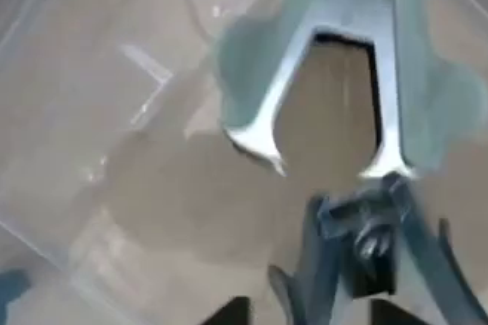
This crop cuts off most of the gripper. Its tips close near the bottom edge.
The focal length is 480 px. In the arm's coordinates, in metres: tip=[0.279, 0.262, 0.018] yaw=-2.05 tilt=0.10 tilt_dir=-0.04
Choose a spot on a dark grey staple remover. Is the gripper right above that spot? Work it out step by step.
Dark grey staple remover: at (367, 253)
Going straight down, the gripper lands at: (304, 292)
Offset right in the picture ≈ 0.015 m
Offset up in the picture ≈ 0.011 m
Picture right, in the arm's axes = (cos(yaw), sin(yaw)) = (cos(-2.05), sin(-2.05)) = (-0.461, -0.887)
Picture up, in the arm's axes = (-sin(yaw), cos(yaw)) = (0.887, -0.461)
Move = offset right × picture right + offset up × picture up = 0.015 × (-0.461, -0.887) + 0.011 × (0.887, -0.461) = (0.003, -0.018) m
Target = tip + move = (0.279, 0.262) + (0.003, -0.018) = (0.282, 0.244) m
Length of the move = √(0.003² + (-0.018)²) = 0.018 m
Lined up (within 0.02 m)? 0.018 < 0.02, so yes
